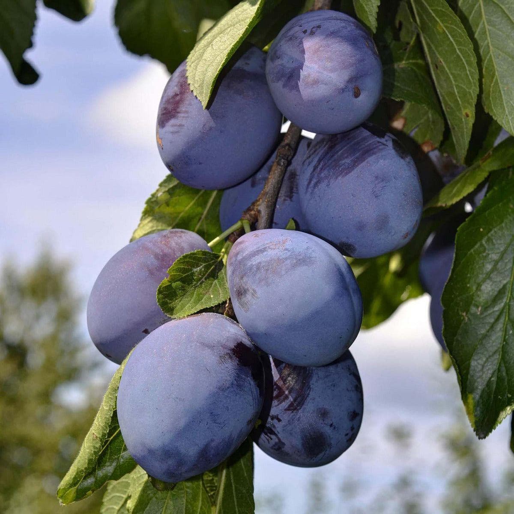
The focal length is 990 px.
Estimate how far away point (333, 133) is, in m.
0.28
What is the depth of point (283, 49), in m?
0.28
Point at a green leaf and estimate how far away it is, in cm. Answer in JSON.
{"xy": [98, 451], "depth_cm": 26.7}
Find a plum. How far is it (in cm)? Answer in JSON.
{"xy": [189, 395], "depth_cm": 24.3}
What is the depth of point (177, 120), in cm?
28.8
